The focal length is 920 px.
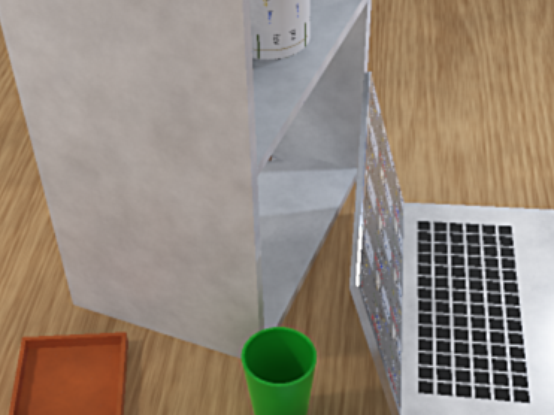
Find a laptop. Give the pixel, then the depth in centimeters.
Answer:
[481,311], 106.4 centimeters

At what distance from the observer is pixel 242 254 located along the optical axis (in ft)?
3.001

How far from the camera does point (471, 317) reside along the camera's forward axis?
3.470 ft

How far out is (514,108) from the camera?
1.361 meters

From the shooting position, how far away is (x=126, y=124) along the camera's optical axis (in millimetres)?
856

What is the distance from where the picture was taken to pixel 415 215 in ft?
3.881

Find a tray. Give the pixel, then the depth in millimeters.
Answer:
[69,388], 999 millimeters

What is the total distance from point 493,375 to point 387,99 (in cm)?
51.7

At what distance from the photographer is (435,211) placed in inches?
46.78

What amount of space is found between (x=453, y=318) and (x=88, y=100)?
1.573 ft

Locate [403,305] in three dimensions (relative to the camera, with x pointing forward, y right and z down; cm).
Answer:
(107.3, 14.3, 11.2)

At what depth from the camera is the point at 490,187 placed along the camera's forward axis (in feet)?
4.059

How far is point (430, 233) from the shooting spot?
1.157 m

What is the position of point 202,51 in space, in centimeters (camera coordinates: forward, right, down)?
(76.5, -6.2, -13.0)
